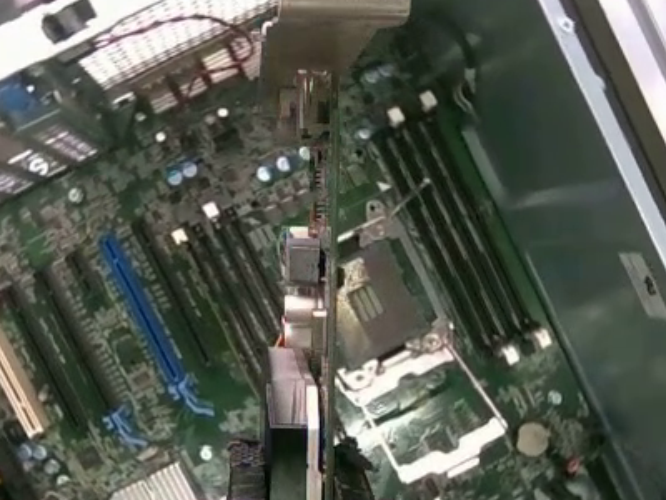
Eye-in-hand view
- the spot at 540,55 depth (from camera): 26 cm
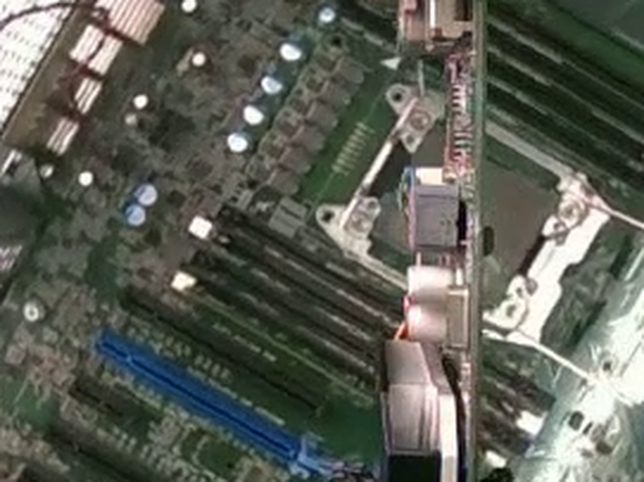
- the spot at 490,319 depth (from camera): 37 cm
